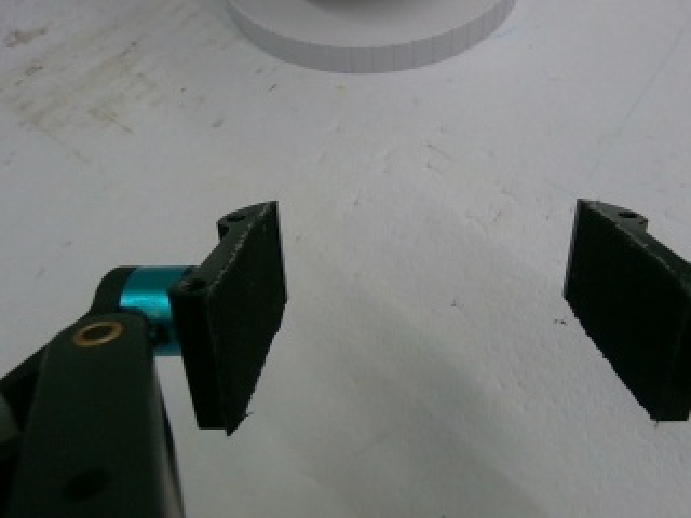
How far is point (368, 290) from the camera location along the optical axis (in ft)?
0.57

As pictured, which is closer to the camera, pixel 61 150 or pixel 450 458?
pixel 450 458

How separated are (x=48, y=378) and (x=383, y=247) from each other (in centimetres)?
12.9

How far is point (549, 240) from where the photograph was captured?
6.84 inches

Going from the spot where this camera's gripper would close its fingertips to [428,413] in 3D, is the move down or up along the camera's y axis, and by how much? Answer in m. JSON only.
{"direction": "down", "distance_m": 0.043}

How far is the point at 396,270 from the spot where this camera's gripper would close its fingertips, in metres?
0.06

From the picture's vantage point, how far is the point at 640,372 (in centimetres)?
8.3

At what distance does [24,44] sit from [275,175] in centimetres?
17.2

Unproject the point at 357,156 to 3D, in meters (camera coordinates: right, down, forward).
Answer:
(0.006, -0.044, 0.204)

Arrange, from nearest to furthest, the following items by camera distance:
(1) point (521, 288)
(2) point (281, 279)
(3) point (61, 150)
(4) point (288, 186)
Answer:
(2) point (281, 279), (1) point (521, 288), (4) point (288, 186), (3) point (61, 150)

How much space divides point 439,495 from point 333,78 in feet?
0.61

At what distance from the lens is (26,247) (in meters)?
0.20

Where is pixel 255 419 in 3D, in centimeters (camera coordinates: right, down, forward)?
(-2.8, 5.2, 15.5)

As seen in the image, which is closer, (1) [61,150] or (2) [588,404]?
(2) [588,404]

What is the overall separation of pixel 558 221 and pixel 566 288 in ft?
0.23

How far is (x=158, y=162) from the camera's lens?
0.700 ft

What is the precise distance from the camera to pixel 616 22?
230 millimetres

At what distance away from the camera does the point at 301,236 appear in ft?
0.61

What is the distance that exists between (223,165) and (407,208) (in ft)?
0.27

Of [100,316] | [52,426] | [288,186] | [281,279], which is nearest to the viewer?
[52,426]

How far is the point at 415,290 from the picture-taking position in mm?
170

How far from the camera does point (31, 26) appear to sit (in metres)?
0.27

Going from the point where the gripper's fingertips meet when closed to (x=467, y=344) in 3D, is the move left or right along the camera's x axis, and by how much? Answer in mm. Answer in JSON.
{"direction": "right", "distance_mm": 23}

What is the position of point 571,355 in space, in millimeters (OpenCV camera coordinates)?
(76, 33, 152)

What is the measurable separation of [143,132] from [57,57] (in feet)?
0.27

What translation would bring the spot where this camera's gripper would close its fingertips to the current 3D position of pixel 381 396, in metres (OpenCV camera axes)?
(-0.007, 0.039, 0.042)

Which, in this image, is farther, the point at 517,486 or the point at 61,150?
the point at 61,150
